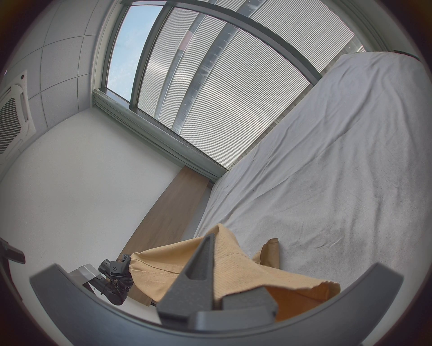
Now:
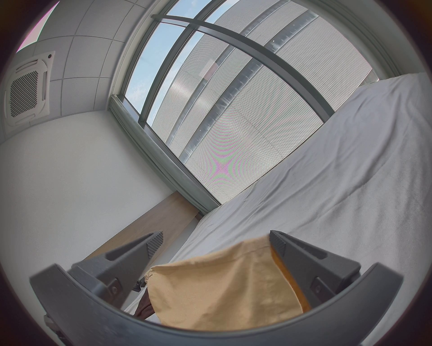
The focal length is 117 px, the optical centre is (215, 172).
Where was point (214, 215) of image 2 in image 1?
[226, 179]
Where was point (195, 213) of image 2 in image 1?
[206, 182]
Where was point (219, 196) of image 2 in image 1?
[223, 161]
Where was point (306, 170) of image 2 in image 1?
[302, 127]
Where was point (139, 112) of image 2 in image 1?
[128, 99]
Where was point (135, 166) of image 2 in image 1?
[139, 153]
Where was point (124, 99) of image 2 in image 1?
[107, 91]
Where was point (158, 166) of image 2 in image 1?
[162, 146]
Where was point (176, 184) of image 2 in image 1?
[184, 159]
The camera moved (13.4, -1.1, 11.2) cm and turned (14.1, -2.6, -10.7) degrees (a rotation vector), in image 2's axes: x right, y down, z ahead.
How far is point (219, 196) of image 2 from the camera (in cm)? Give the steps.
Match in image 1: (223, 161)
Lens distortion: small
With the camera's turn undone = (223, 161) rotated by (-14.1, 2.6, 10.7) degrees = (228, 192)
Parallax in x = 228 - 219 = 9 px, too small to triangulate
Estimated depth: about 135.9 cm
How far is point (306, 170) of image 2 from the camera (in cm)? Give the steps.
Match in image 1: (302, 127)
Lens distortion: too large to triangulate
Estimated depth: about 43.8 cm
